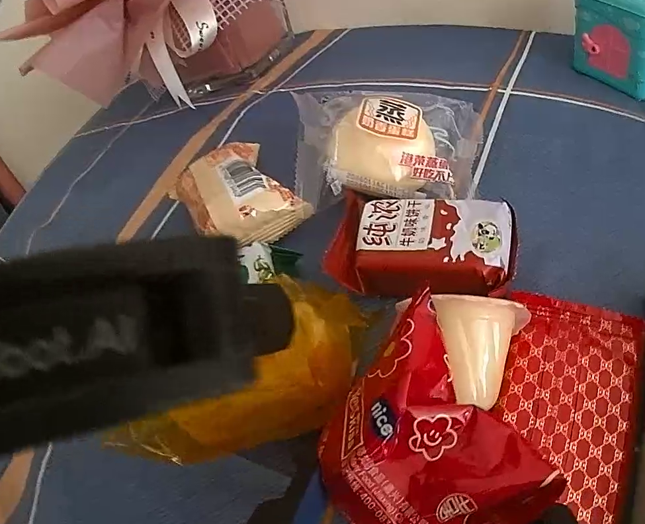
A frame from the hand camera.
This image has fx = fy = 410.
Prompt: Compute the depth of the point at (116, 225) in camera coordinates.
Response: Depth: 30.1 centimetres.

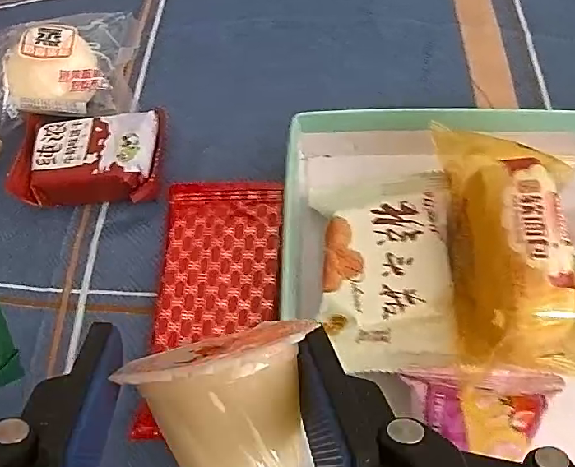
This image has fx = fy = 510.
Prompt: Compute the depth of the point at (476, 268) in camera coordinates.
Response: Depth: 17.9 centimetres.

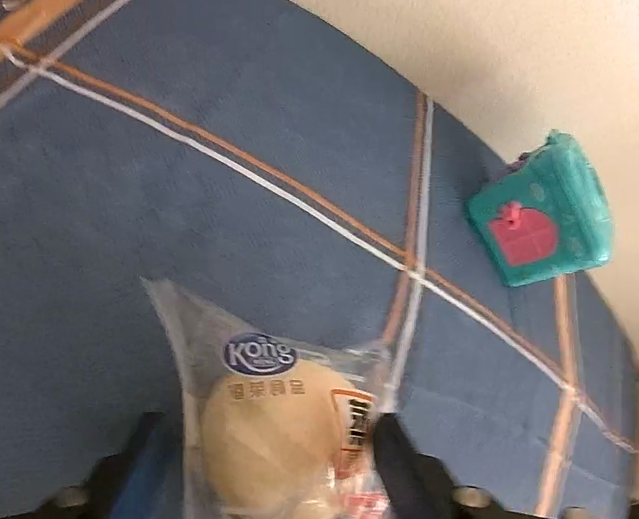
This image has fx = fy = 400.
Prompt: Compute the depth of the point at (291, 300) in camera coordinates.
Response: Depth: 15.8 centimetres.

